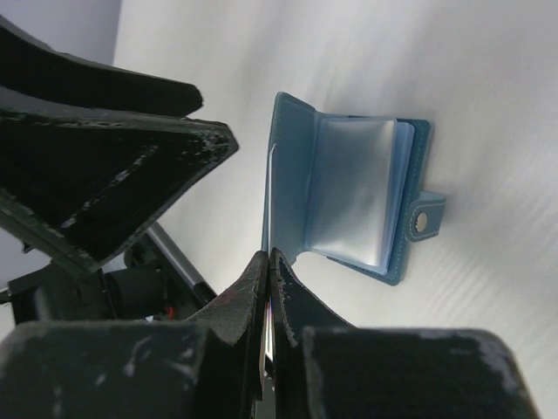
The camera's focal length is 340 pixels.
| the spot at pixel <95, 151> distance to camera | 12.9 centimeters |
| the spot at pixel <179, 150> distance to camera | 14.4 centimeters |
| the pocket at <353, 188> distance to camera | 19.3 centimeters |
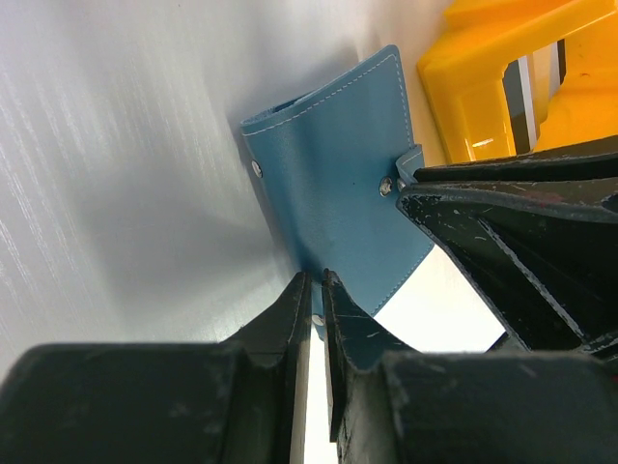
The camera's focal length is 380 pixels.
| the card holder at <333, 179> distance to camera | 14.4 centimeters |
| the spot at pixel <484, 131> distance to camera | 17.1 centimeters |
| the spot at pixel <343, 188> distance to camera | 14.8 centimeters |
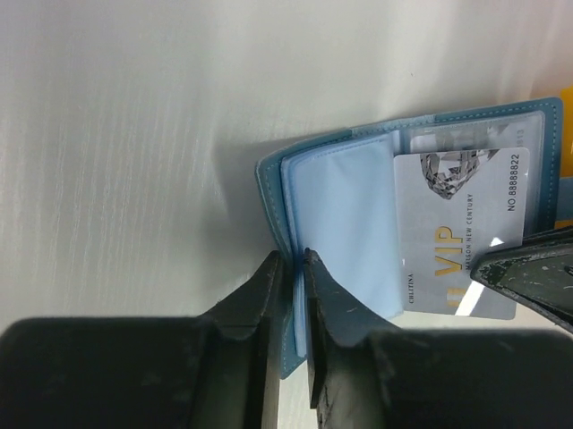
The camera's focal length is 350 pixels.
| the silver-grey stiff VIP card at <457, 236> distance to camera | 16.1 centimeters |
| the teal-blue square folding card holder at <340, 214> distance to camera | 15.0 centimeters |
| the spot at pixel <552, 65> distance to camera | 20.1 centimeters |
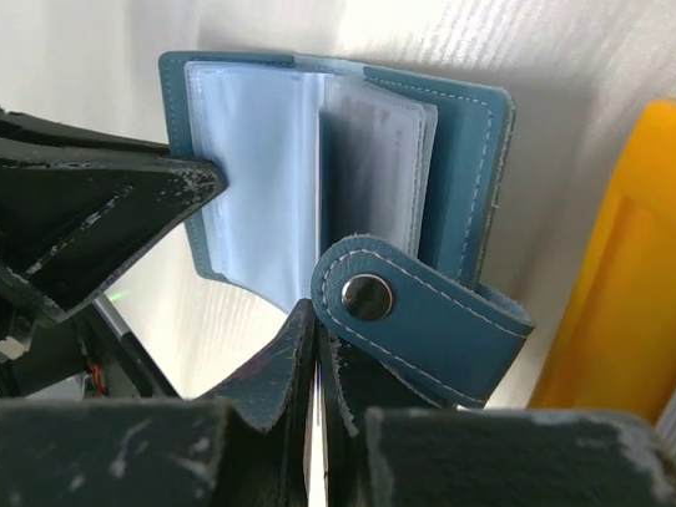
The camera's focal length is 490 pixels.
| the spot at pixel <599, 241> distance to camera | 8.6 centimeters |
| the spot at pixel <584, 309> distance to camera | 9.0 centimeters |
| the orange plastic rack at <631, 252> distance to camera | 7.8 centimeters |
